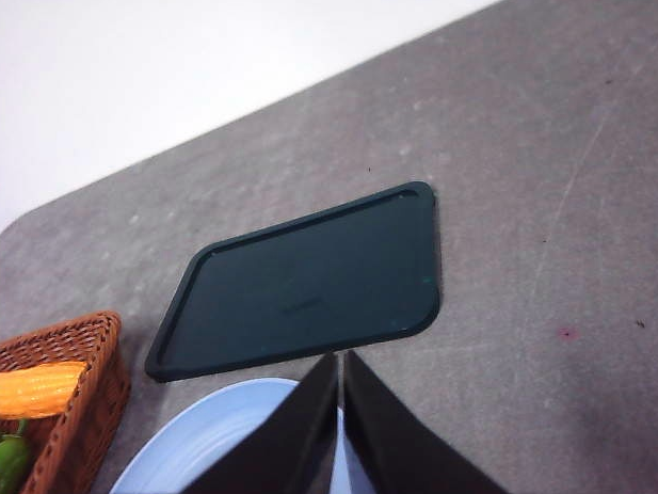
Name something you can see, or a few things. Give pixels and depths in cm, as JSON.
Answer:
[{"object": "plate", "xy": [201, 449], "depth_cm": 34.6}]

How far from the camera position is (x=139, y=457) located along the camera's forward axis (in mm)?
332

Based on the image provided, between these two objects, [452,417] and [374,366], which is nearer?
[452,417]

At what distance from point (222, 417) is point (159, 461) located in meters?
0.05

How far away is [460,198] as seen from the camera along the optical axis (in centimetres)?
39.9

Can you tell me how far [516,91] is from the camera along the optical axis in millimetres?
471

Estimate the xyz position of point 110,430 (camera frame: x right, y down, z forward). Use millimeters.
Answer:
(-175, 147, 392)

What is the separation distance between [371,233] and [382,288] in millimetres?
68

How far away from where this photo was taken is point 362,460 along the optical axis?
85 mm

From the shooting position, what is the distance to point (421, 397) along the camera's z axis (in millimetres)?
292

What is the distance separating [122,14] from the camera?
0.70m

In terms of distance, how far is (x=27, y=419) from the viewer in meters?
0.41

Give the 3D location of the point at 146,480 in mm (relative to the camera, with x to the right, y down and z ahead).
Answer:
(-123, 158, 329)

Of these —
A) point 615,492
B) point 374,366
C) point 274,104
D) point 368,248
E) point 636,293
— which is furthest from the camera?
point 274,104

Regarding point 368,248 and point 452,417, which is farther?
point 368,248

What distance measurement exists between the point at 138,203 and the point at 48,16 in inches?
11.65

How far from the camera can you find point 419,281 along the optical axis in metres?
0.35

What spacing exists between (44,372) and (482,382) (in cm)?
35.3
